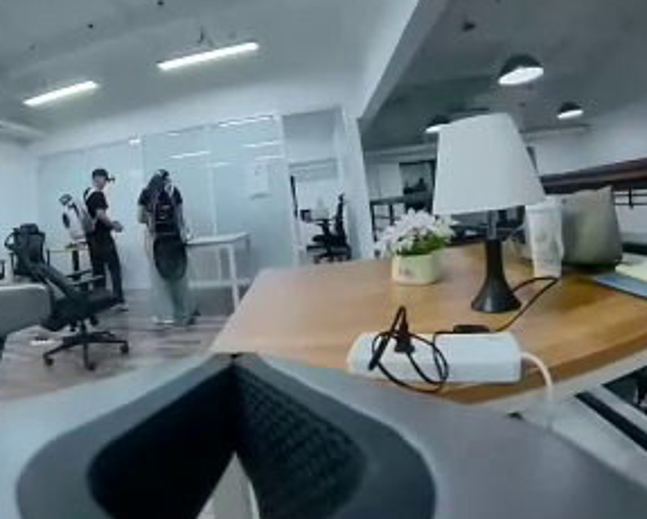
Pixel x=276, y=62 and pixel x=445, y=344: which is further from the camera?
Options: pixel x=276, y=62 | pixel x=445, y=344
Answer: pixel x=276, y=62
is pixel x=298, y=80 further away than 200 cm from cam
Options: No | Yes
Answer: Yes
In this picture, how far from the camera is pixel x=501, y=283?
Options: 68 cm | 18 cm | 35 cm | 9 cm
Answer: 68 cm
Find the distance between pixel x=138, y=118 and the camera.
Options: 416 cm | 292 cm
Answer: 416 cm
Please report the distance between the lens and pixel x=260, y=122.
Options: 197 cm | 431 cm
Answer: 431 cm
